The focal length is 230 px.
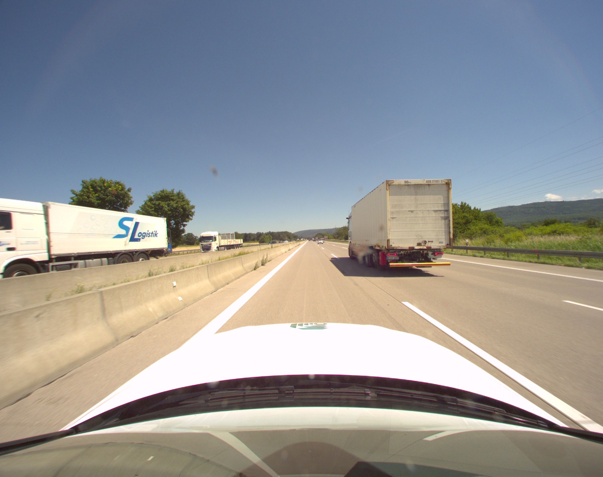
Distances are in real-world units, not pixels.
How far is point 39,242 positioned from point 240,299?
10.1 meters

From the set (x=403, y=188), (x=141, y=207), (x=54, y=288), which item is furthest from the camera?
(x=141, y=207)

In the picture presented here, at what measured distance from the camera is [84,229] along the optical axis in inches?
447

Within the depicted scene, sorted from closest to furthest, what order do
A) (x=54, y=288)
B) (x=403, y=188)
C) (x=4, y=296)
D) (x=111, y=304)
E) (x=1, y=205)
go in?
(x=111, y=304) < (x=4, y=296) < (x=54, y=288) < (x=403, y=188) < (x=1, y=205)

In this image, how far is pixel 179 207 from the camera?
39278mm

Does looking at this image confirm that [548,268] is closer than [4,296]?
No

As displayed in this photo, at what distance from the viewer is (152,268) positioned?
7595 millimetres

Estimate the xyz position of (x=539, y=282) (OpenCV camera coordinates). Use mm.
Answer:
(7584, 1444, 7325)

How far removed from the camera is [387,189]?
28.7ft

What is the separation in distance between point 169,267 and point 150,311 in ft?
16.0

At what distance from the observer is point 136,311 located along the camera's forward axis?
3.96 metres

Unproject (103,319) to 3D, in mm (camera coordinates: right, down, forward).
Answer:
(-3031, 1211, 3379)

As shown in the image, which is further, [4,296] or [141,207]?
[141,207]

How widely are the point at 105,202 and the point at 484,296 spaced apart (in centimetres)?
3556

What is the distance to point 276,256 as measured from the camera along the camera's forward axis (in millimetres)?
19829

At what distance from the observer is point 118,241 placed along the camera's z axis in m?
13.1

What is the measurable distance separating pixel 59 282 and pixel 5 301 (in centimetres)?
127

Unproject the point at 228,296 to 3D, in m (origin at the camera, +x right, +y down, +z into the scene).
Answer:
(-2.10, 1.60, 6.13)

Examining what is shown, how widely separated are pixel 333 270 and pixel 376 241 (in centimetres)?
240

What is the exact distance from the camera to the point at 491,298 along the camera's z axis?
18.1 ft

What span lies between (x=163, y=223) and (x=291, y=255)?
35.3ft

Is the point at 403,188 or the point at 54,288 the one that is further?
the point at 403,188

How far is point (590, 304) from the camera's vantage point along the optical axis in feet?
16.2
